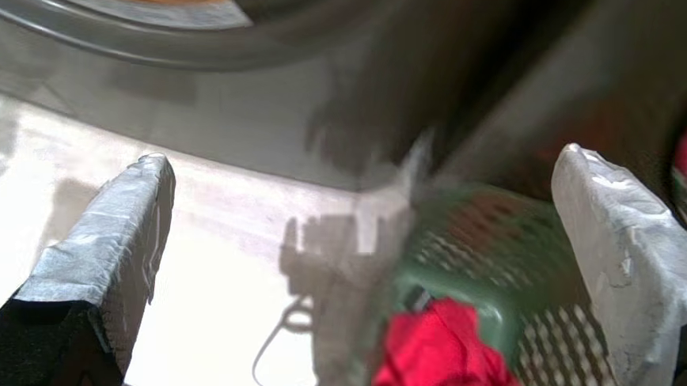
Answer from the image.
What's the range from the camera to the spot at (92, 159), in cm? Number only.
71.0
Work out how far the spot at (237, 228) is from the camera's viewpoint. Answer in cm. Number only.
74.4
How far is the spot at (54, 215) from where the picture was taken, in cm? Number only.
68.5
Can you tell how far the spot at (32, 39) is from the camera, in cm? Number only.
50.3
